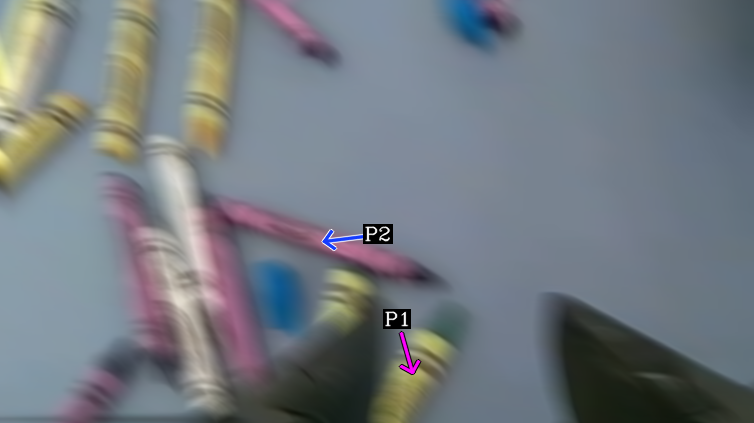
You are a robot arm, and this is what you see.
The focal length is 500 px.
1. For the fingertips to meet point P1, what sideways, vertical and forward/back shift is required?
14 millimeters to the left, 42 millimeters down, 44 millimeters forward
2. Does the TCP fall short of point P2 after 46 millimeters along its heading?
yes
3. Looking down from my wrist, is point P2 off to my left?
yes
